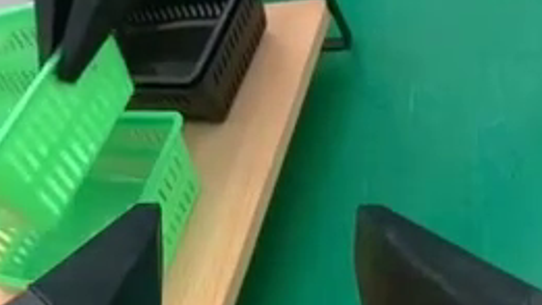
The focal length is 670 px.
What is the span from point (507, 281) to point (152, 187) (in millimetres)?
283

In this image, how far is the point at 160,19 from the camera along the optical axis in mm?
496

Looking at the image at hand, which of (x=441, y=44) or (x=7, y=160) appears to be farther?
(x=441, y=44)

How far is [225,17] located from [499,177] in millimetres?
180

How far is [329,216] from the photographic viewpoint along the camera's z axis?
1.364 feet

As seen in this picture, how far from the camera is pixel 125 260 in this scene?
3.25 inches

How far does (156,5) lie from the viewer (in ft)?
1.599

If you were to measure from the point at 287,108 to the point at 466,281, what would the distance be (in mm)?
340

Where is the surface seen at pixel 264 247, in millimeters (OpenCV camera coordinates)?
(-5, 58, 419)

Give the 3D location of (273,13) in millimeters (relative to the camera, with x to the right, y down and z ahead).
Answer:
(0, -99, 477)

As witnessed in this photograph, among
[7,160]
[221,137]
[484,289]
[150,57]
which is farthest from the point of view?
[150,57]

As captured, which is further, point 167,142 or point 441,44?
point 441,44

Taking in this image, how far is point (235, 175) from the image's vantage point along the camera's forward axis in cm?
40.0

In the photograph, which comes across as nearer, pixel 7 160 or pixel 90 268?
pixel 90 268

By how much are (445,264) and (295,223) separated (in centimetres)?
33.9

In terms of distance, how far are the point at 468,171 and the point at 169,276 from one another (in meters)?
0.180

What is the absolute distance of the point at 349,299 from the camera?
0.378 meters

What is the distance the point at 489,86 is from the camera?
0.428 metres

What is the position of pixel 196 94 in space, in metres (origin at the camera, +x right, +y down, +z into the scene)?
(-0.045, -0.035, 0.398)

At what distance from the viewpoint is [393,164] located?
0.421m

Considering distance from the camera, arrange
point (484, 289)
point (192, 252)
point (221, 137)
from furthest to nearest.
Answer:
point (221, 137), point (192, 252), point (484, 289)

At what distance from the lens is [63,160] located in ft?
0.962

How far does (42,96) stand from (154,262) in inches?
8.06
